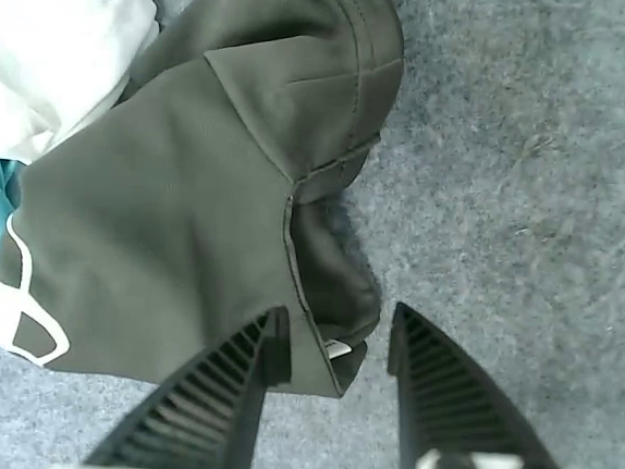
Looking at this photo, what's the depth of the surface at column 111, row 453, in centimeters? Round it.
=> 8 centimeters
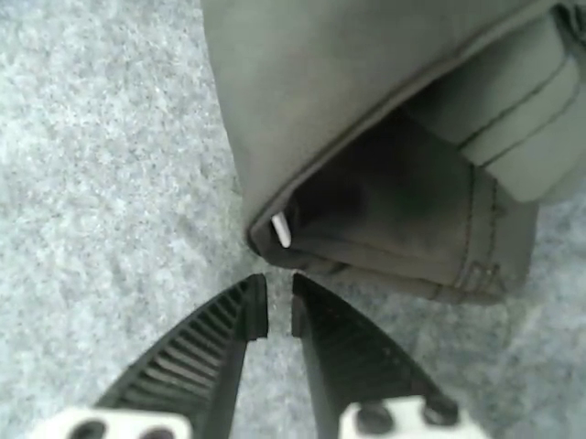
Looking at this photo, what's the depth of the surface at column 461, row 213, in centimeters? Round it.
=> 12 centimeters
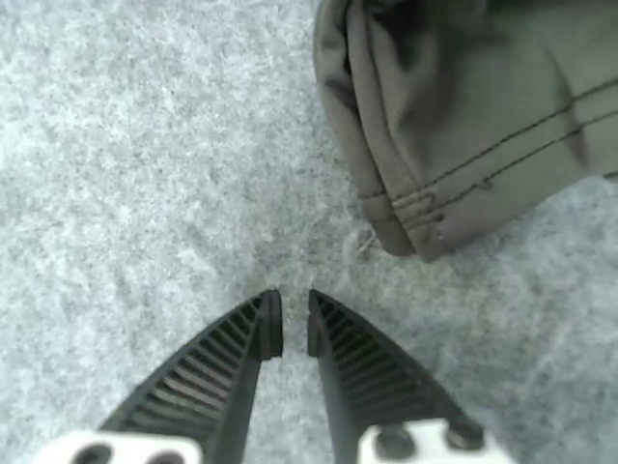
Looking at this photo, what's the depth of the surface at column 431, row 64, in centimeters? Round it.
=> 10 centimeters
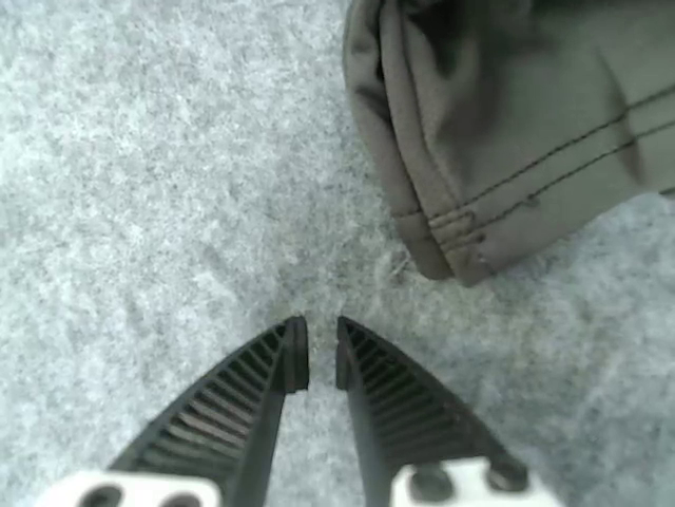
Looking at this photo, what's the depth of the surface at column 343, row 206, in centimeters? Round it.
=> 13 centimeters
